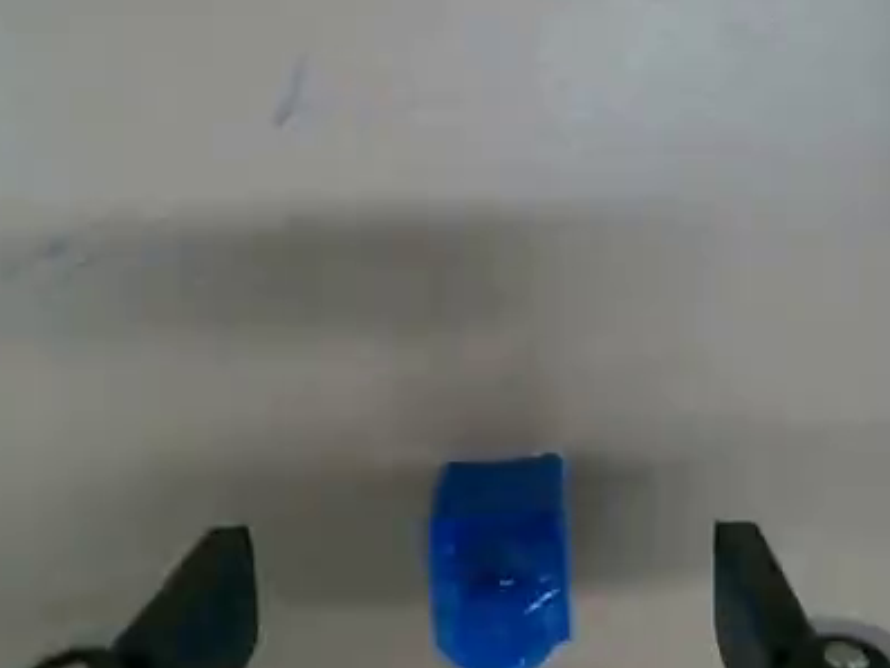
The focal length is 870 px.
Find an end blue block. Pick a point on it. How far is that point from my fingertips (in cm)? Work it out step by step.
Where the fingertips would meet: at (491, 538), depth ≈ 15.6 cm
End blue block: at (498, 516), depth ≈ 19.1 cm
Forward = object depth − fingertip depth = 19.1 − 15.6 = 3.5 cm
Right of the fingertips ≈ 0.0 cm
Down from the fingertips ≈ 0.7 cm
Straight-line distance = √(forward² + right² + down²) = √(3.5² + 0.0² + 0.7²) = 3.6 cm
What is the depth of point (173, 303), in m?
0.219
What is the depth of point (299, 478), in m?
0.224
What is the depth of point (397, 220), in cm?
21.8
